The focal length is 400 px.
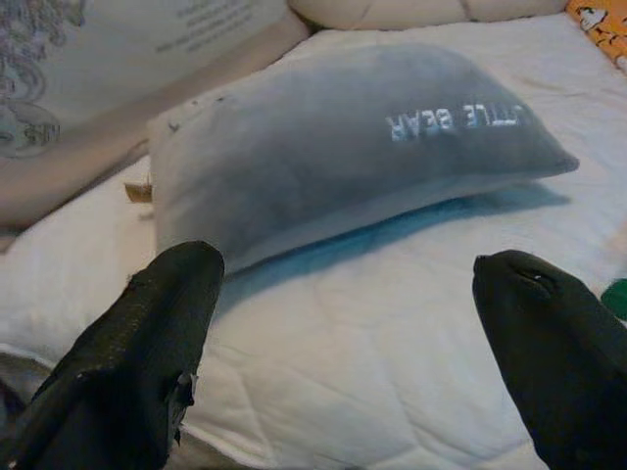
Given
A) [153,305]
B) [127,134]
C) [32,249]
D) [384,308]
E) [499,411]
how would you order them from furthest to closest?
1. [127,134]
2. [32,249]
3. [384,308]
4. [499,411]
5. [153,305]

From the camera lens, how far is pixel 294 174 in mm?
339

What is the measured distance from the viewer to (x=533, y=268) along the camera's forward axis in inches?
3.22

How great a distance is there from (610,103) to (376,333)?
53.8 cm

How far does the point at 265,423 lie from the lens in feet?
1.077

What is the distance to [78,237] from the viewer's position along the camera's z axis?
0.492m

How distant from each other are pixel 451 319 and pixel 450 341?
2.0cm

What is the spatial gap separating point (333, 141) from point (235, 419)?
24.9 cm

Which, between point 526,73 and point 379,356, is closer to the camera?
point 379,356

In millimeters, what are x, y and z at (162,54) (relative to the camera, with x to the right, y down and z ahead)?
(-270, -321, 702)

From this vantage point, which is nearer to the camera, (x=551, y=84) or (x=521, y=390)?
(x=521, y=390)

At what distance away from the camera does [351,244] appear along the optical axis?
420 mm

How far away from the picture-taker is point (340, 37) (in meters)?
1.059

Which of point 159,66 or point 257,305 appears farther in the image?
point 159,66

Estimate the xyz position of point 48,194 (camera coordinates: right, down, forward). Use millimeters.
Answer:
(-364, -59, 547)

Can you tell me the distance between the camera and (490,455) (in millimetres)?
277

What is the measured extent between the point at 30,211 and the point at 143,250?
0.205 meters

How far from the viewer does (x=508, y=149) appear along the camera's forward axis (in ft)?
1.252

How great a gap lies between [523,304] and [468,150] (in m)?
0.325

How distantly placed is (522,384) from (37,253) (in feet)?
1.804

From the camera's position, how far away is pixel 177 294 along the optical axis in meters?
0.073

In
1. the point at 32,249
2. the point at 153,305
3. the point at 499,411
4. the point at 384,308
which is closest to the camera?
the point at 153,305

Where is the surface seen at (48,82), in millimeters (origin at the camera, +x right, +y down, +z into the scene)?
(-368, -213, 551)
